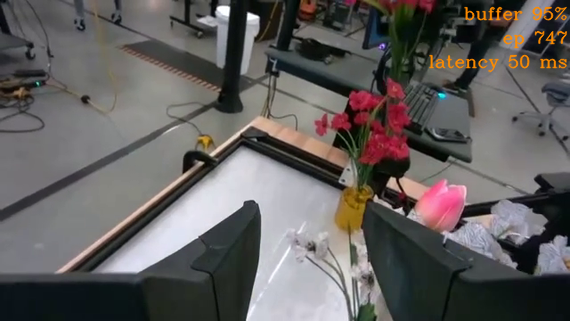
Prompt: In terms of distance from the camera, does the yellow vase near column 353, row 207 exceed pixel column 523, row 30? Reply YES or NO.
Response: NO

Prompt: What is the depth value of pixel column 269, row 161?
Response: roughly 0.77 m

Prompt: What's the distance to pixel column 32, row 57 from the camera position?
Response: roughly 2.66 m

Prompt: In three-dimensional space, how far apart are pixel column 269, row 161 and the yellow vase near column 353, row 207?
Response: roughly 0.27 m

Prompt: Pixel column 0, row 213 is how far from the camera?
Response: roughly 1.41 m

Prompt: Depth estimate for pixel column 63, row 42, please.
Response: roughly 3.04 m

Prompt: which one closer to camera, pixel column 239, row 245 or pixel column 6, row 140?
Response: pixel column 239, row 245

